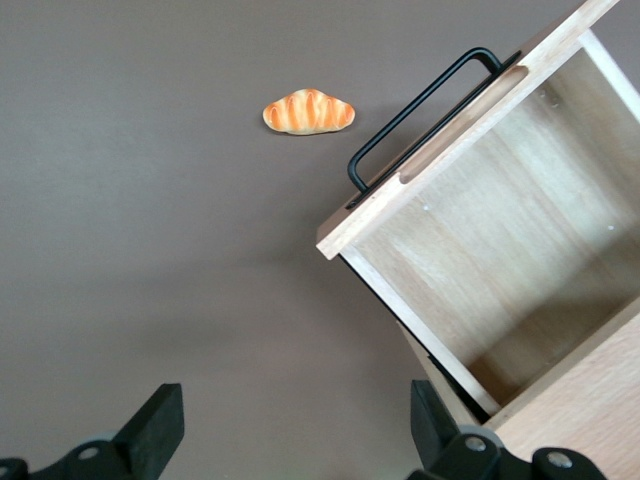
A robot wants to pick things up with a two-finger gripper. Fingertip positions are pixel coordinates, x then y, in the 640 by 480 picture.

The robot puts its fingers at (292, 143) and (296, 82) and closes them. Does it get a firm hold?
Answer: Yes

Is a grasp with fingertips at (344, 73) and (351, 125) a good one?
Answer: No

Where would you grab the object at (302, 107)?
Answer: [[304, 85], [312, 141]]

